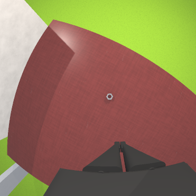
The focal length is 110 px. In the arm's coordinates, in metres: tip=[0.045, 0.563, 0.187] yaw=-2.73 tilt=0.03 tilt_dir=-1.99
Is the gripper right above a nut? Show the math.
Nut: at (108, 97)
Where the gripper would land: (112, 110)
Error right in the picture ≈ -0.014 m
Error up in the picture ≈ 0.046 m
Picture right, in the arm's axes = (cos(yaw), sin(yaw)) = (cos(-2.73), sin(-2.73)) = (-0.916, -0.400)
Picture up, in the arm's axes = (-sin(yaw), cos(yaw)) = (0.400, -0.916)
Move = error right × picture right + error up × picture up = -0.014 × (-0.916, -0.400) + 0.046 × (0.400, -0.916) = (0.031, -0.037) m
New position = tip + move = (0.045, 0.563) + (0.031, -0.037) = (0.076, 0.526) m
Length of the move = √(0.031² + (-0.037)²) = 0.048 m
Lined up (within 0.02 m)? 0.048 ≥ 0.02, so no
